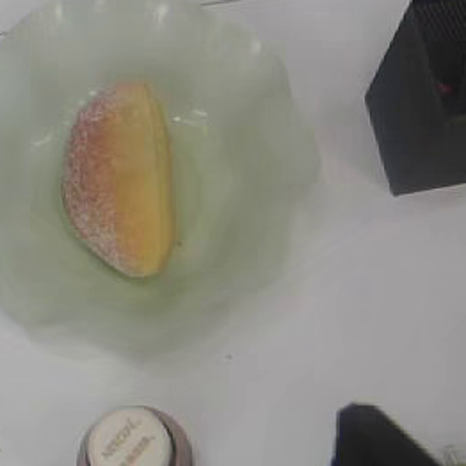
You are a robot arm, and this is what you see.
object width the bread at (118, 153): 62 mm
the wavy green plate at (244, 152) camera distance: 536 mm
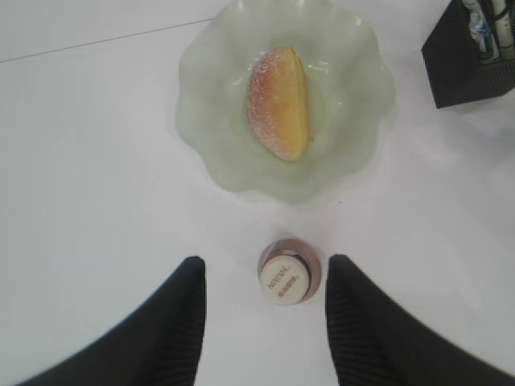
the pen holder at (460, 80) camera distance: 363 mm
